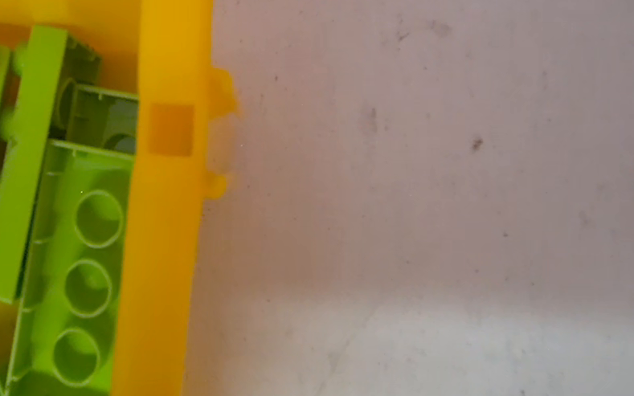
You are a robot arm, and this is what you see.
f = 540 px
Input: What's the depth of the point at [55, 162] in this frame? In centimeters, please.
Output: 11 centimeters
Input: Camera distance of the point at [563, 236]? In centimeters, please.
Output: 16 centimeters
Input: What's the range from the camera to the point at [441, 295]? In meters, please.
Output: 0.16 meters
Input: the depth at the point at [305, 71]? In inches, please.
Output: 6 inches
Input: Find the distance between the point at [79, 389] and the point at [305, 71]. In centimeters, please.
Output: 9 centimeters
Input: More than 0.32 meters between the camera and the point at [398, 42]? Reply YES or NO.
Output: NO
